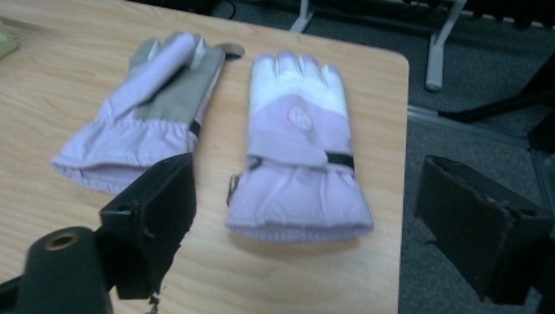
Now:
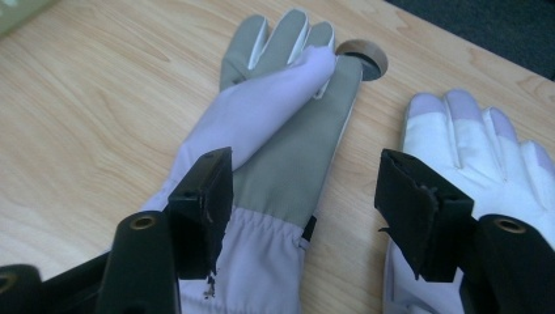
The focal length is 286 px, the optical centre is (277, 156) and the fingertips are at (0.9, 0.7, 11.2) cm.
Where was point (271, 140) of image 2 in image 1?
[164, 89]
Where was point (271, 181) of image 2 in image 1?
[164, 105]
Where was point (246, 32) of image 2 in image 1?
[144, 45]
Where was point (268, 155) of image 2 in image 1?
[162, 96]
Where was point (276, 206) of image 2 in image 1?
[169, 115]
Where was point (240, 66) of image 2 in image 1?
[141, 61]
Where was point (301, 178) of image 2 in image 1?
[184, 102]
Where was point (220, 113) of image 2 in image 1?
[128, 79]
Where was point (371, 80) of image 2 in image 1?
[234, 60]
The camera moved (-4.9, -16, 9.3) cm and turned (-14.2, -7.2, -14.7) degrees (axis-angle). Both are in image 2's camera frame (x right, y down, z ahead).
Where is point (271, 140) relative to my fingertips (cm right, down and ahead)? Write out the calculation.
Match in image 1: (164, 89)
Lens distortion: small
Corrected for the turn = (164, 89) rotated by (14.2, 7.2, 14.7) degrees = (225, -12)
Shift in y = -12 - 140 = -152 px
Pixels from centre = -12 - 156 = -168 px
Depth = (focal length * move down - pixels from centre * move ahead) / shift = (286 * (-16) - (-168) * 9.3) / (-152) = (-4576 - (-1562.4)) / (-152) = -3013.6 / (-152) = 19.8 cm
Right of the camera = (x - centre x) * depth / focal length = (271 - 277) * 19.8 / 286 = -0.4 cm
Down from the camera = (y - centre y) * depth / focal length = (140 - 156) * 19.8 / 286 = -1.1 cm
Offset = (right, down, depth) - fingertips = (-0.4, -1.1, 19.8) - (0.9, 0.7, 11.2) = (-1.3, -1.8, 8.6) cm
Would closing now pinch that exact spot? no
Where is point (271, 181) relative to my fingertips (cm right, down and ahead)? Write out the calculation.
Match in image 1: (164, 105)
Lens distortion: small
Corrected for the turn = (164, 105) rotated by (14.2, 7.2, 14.7) degrees = (222, 6)
Shift in y = 6 - 181 = -175 px
Pixels from centre = 6 - 156 = -150 px
Depth = (focal length * move down - pixels from centre * move ahead) / shift = (286 * (-16) - (-150) * 9.3) / (-175) = (-4576 - (-1395)) / (-175) = -3181 / (-175) = 18.2 cm
Right of the camera = (x - centre x) * depth / focal length = (271 - 277) * 18.2 / 286 = -0.4 cm
Down from the camera = (y - centre y) * depth / focal length = (181 - 156) * 18.2 / 286 = 1.6 cm
Offset = (right, down, depth) - fingertips = (-0.4, 1.6, 18.2) - (0.9, 0.7, 11.2) = (-1.3, 0.9, 7.0) cm
Would closing now pinch that exact spot? no
